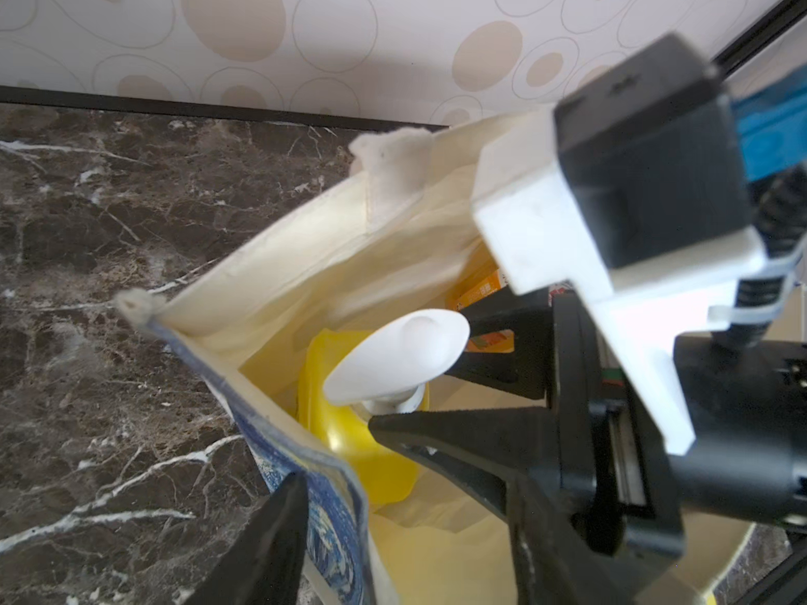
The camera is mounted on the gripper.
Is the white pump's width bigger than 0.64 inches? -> Yes
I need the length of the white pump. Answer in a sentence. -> Lengthwise, the white pump comes in at around 1.9 inches.
